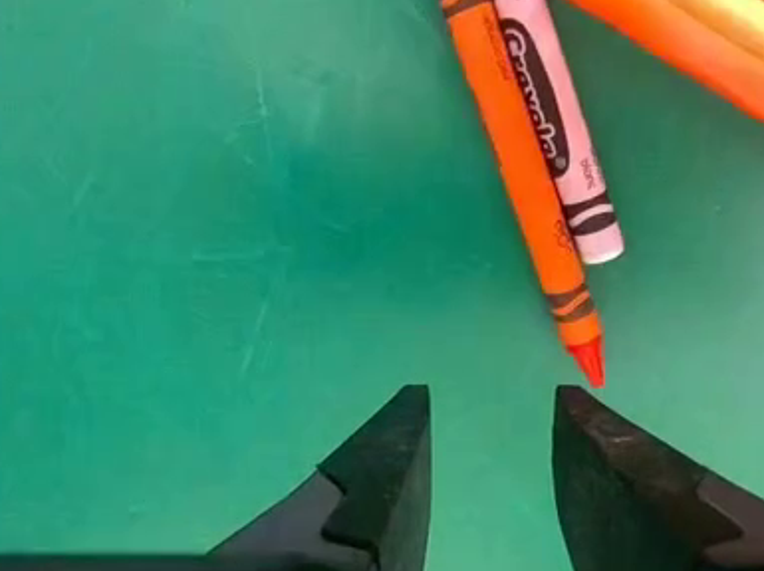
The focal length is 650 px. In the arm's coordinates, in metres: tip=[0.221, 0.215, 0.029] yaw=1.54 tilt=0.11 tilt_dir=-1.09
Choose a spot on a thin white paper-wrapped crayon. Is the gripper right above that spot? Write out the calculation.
Thin white paper-wrapped crayon: at (528, 26)
Going straight down, the gripper lands at: (506, 338)
Offset right in the picture: about 0.001 m
Offset up in the picture: about 0.061 m
Picture right, in the arm's axes = (cos(yaw), sin(yaw)) = (cos(1.54), sin(1.54)) = (0.031, 1.000)
Picture up, in the arm's axes = (-sin(yaw), cos(yaw)) = (-1.000, 0.031)
Move = offset right * picture right + offset up * picture up = 0.001 * (0.031, 1.000) + 0.061 * (-1.000, 0.031) = (-0.061, 0.003) m
New position = tip + move = (0.221, 0.215) + (-0.061, 0.003) = (0.160, 0.218) m
Length of the move = sqrt((-0.061)^2 + 0.003^2) = 0.061 m
Lined up (within 0.02 m)? 0.061 >= 0.02, so no
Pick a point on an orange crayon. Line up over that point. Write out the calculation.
Orange crayon: at (586, 347)
Going straight down, the gripper lands at: (506, 338)
Offset right in the picture: about 0.017 m
Offset up in the picture: about 0.001 m
Picture right, in the arm's axes = (cos(yaw), sin(yaw)) = (cos(1.54), sin(1.54)) = (0.031, 1.000)
Picture up, in the arm's axes = (-sin(yaw), cos(yaw)) = (-1.000, 0.031)
Move = offset right * picture right + offset up * picture up = 0.017 * (0.031, 1.000) + 0.001 * (-1.000, 0.031) = (0.000, 0.017) m
New position = tip + move = (0.221, 0.215) + (0.000, 0.017) = (0.221, 0.232) m
Length of the move = sqrt(0.000^2 + 0.017^2) = 0.017 m
Lined up already (within 0.02 m)? 0.017 < 0.02, so yes
